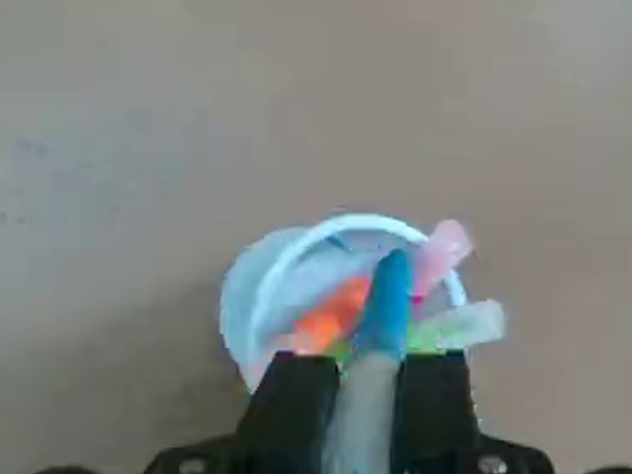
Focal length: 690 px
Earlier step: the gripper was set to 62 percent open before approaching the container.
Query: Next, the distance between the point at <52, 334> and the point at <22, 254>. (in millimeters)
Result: ~38 millimeters.
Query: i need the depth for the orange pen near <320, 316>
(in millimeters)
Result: ~283 millimeters.
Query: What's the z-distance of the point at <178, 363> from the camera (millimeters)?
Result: ~344 millimeters.
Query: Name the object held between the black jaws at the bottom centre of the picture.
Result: It looks like a marker with a blue end and a pale body.
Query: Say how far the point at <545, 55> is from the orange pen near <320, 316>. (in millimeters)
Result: ~234 millimeters.
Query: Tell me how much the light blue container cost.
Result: I can't tell its price from the photo.
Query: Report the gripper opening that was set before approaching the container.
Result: The gripper was set to 62 percent open.
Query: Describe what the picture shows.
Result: A black gripper holds a blue-tipped, marker-like object above a light blue round container with orange, pink and green marker-like items in it, on a plain grey-brown surface.
